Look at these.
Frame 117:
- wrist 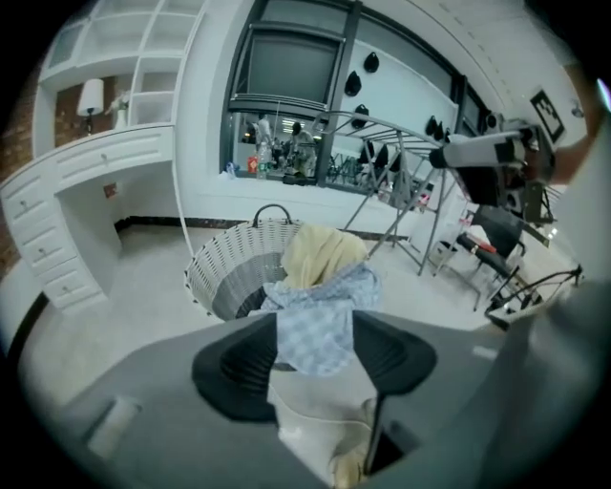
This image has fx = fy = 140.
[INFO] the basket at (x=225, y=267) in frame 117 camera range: 15 inches
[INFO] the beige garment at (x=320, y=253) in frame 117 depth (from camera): 18 inches
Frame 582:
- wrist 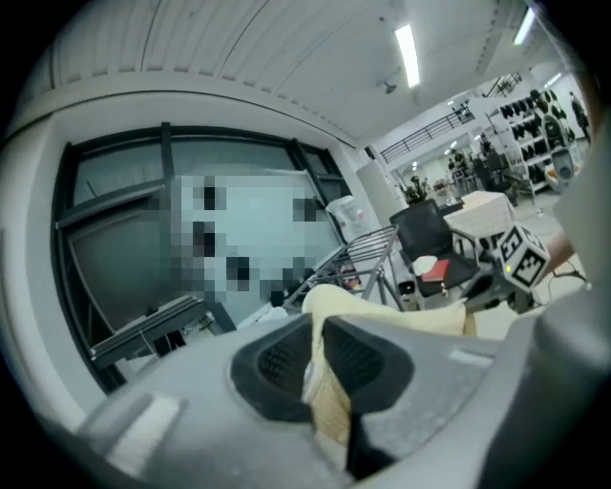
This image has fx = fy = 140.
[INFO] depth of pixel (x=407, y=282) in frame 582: 53 inches
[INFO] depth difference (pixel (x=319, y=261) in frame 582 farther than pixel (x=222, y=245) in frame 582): 25 inches
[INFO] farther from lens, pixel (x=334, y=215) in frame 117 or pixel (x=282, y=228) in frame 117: pixel (x=334, y=215) in frame 117
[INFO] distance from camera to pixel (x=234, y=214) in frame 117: 42 inches
